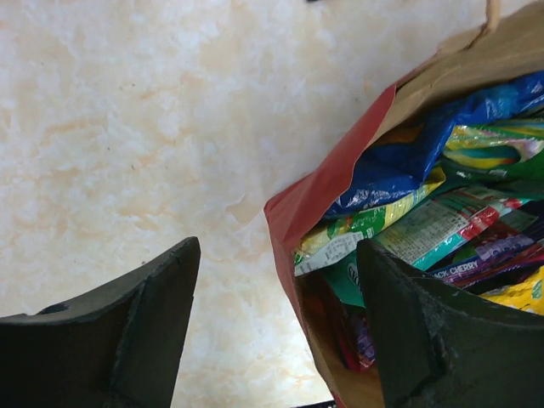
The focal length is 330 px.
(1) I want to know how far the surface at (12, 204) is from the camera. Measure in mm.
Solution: I'd say 378 millimeters.
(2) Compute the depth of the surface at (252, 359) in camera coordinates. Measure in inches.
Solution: The depth is 15.3 inches.
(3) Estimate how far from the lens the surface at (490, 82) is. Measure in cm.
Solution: Its depth is about 21.1 centimeters.
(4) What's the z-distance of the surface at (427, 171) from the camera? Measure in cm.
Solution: 21.6 centimeters or so.
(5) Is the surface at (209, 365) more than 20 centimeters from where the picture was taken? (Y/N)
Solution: Y.
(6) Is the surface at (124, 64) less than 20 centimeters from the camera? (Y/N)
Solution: N.
